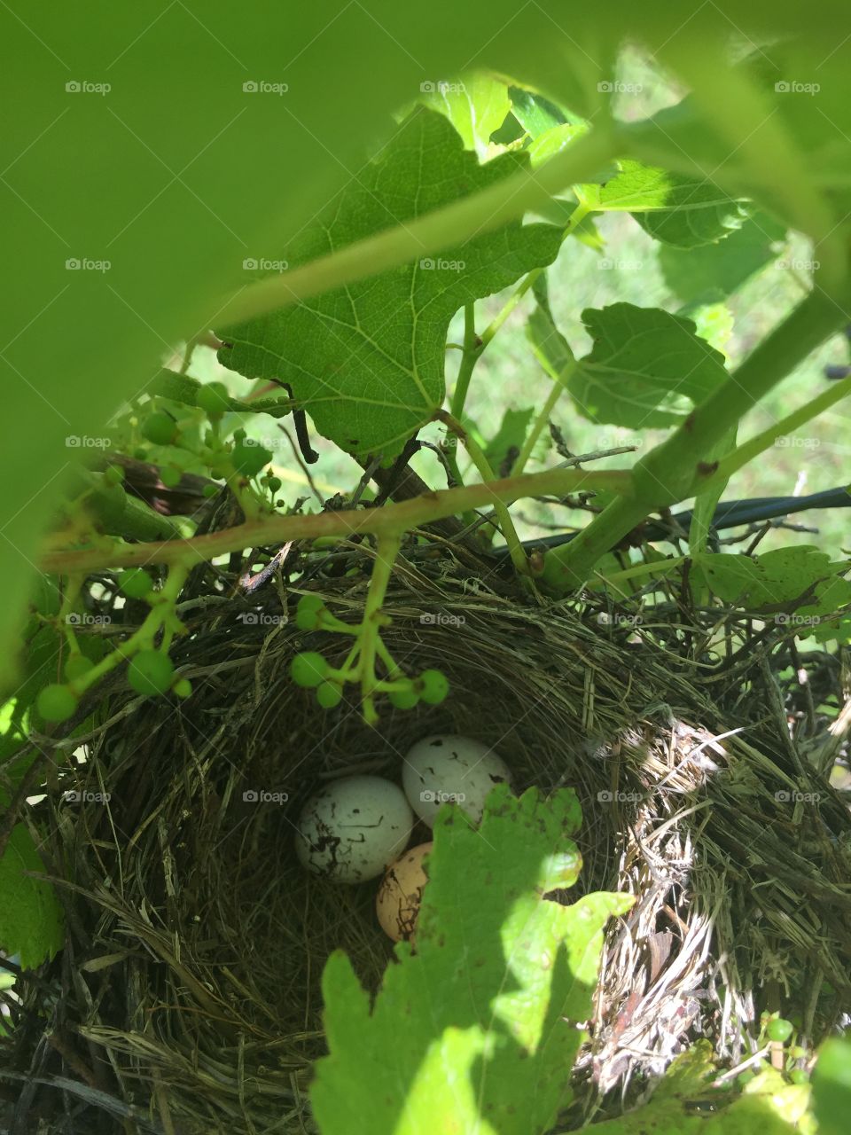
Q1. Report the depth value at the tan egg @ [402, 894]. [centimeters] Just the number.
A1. 25.8

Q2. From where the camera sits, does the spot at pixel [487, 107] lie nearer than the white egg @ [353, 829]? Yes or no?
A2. Yes

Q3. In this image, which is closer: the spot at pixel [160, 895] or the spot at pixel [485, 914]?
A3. spot at pixel [485, 914]

